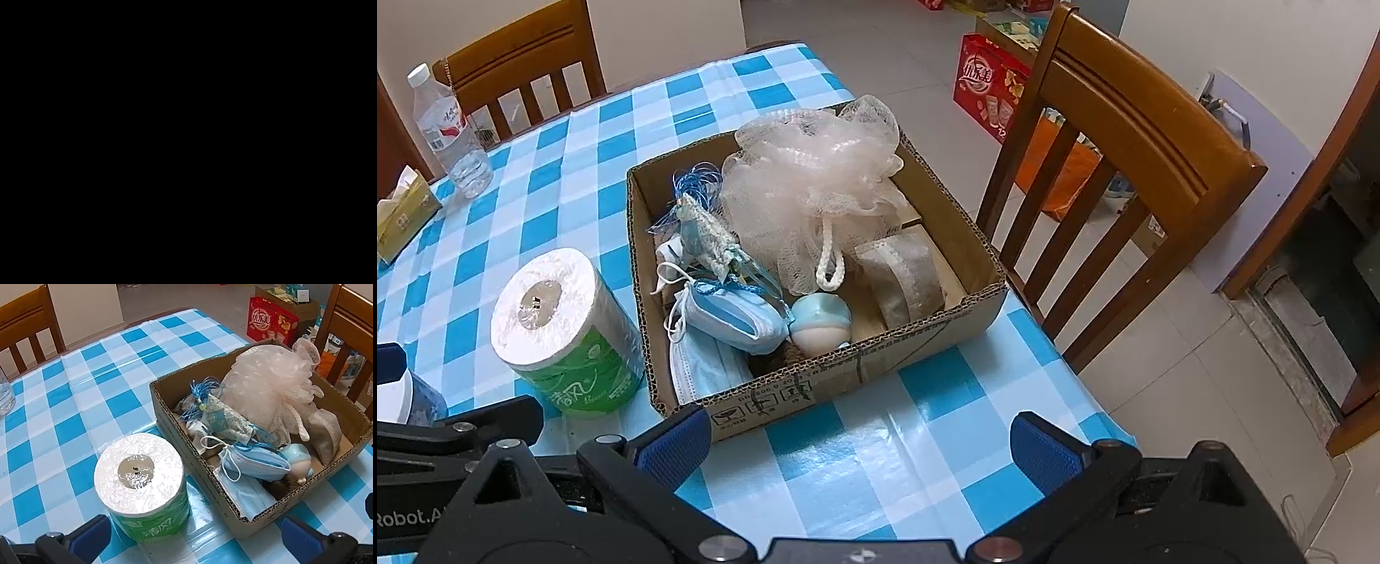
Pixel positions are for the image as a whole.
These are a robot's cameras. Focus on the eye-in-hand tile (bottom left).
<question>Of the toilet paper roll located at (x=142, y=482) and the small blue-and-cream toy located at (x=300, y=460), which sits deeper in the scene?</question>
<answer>The small blue-and-cream toy.</answer>
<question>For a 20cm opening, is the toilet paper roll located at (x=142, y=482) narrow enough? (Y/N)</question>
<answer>Y</answer>
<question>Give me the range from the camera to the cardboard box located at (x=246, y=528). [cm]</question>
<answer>29.3cm, roughly.</answer>
